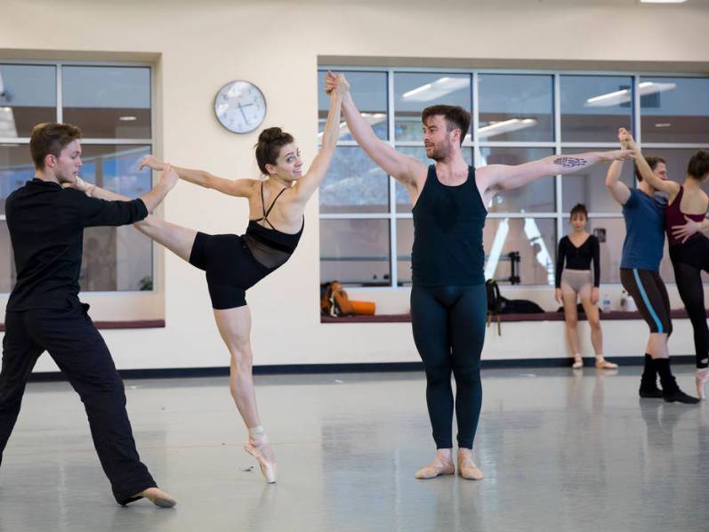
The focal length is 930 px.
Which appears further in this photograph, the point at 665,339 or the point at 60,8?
the point at 60,8

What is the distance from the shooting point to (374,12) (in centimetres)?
947

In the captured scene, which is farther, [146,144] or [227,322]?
[146,144]

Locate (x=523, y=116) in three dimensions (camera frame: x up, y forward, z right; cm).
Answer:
(169, 1058, 191)

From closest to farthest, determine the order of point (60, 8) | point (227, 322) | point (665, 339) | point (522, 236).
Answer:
point (227, 322)
point (665, 339)
point (60, 8)
point (522, 236)

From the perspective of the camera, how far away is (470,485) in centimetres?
403

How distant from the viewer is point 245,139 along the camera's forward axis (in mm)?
9217

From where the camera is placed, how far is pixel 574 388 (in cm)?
772

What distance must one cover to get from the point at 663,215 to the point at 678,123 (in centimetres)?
470

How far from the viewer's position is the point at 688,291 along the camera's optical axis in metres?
6.59

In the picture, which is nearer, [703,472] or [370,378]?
[703,472]

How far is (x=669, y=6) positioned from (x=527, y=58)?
1693 millimetres

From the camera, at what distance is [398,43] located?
31.3 ft

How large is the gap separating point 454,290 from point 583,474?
1.01 meters

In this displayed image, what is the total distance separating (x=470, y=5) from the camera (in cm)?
967

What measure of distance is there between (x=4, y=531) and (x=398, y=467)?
6.00ft

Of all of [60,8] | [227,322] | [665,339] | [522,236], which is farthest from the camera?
[522,236]

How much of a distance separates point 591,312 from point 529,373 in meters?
1.00

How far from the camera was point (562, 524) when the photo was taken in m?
3.36

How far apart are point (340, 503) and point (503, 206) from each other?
7.25m

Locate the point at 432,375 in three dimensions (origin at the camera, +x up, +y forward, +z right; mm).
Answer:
(-501, 4272, 357)

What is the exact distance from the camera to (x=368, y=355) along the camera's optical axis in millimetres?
9514

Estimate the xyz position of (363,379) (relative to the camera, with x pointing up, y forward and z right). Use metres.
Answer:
(-1.07, 8.79, 0.08)
